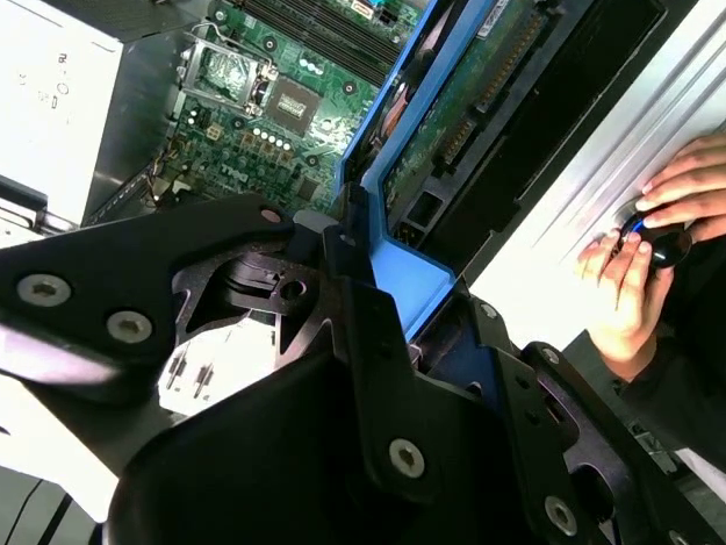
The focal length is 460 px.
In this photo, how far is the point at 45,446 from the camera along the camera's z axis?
0.216 feet

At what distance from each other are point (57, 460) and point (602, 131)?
494mm

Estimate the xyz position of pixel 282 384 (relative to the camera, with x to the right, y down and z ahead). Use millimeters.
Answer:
(-13, 19, 77)

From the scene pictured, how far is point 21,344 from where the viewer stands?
61 mm

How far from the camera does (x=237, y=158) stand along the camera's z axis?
17.05 inches

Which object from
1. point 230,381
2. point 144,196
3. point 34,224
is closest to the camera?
point 34,224

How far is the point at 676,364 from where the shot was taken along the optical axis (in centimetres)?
62.3

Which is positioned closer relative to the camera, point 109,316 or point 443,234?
point 109,316

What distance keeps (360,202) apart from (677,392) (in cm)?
67.3

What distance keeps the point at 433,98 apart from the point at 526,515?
0.385 feet

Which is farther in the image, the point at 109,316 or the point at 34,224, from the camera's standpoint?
the point at 34,224

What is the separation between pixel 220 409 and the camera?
0.068 m

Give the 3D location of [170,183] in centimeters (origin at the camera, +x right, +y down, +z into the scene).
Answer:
(-18.6, -8.6, 44.0)

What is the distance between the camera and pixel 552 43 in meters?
0.107

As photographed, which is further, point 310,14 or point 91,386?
point 310,14

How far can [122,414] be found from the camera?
0.067m

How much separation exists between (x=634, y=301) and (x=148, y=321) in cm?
50.7

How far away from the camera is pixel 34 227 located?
301 millimetres

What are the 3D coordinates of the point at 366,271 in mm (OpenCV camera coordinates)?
(1, 0, 113)

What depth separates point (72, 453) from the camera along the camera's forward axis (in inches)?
2.50

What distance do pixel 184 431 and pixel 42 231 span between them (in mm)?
314

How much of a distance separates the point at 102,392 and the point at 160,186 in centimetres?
41.4

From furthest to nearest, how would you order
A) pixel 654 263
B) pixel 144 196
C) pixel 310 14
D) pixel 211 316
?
pixel 654 263 → pixel 144 196 → pixel 310 14 → pixel 211 316
